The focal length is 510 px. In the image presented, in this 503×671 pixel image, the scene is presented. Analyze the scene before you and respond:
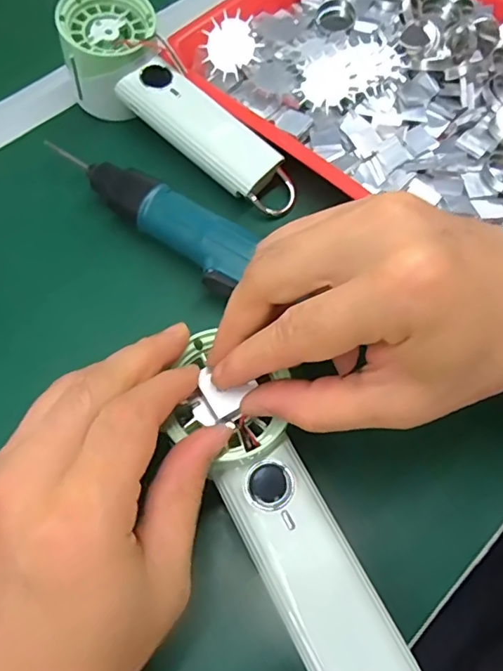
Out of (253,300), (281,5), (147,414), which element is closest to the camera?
(147,414)

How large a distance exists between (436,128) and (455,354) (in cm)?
25.8

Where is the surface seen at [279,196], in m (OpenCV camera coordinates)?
(0.019, -0.095, 0.350)

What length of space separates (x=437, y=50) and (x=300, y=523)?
13.79 inches

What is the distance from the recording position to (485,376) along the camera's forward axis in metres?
0.183

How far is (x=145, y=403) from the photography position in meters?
0.188

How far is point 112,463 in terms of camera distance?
16.6cm

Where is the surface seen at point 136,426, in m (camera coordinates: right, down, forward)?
(-0.040, 0.032, 0.180)

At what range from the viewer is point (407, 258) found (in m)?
0.160

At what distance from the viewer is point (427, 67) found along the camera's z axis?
0.363 metres

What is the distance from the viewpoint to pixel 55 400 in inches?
7.44

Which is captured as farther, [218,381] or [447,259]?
[218,381]

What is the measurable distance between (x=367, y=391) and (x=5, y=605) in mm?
138

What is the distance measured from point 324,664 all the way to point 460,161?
12.25 inches

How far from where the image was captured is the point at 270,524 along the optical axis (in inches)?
8.91

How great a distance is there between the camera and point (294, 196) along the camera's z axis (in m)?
0.343

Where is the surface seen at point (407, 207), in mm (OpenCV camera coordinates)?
(53, -43, 174)

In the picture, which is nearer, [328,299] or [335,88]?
[328,299]

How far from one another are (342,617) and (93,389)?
0.139 metres

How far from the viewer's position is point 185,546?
190 millimetres

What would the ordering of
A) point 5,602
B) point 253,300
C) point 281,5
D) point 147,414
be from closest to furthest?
point 5,602 → point 147,414 → point 253,300 → point 281,5

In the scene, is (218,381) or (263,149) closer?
(218,381)
